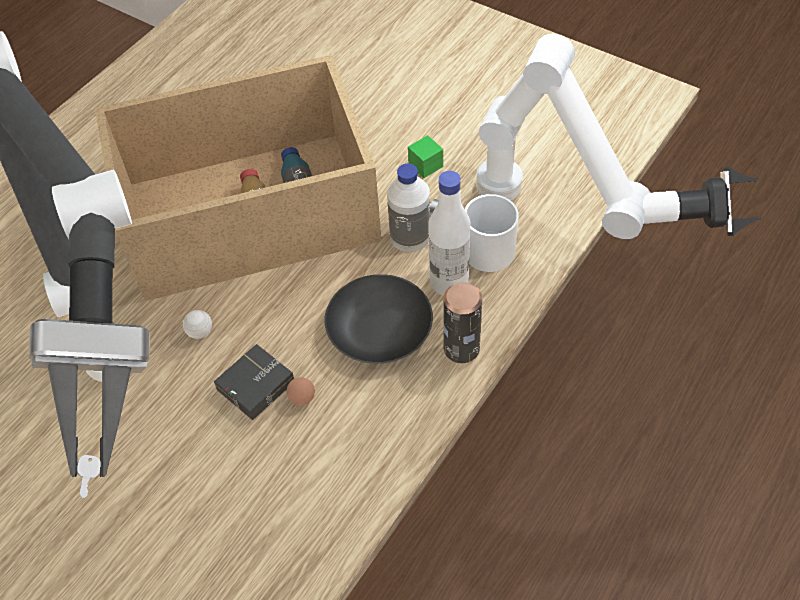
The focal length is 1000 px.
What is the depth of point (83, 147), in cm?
174.5
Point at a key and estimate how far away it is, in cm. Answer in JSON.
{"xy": [87, 471], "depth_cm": 98.9}
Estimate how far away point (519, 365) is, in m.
2.417
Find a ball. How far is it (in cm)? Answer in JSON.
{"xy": [300, 391], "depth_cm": 139.8}
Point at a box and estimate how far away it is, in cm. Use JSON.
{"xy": [254, 381], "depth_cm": 142.2}
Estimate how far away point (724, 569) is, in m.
2.106
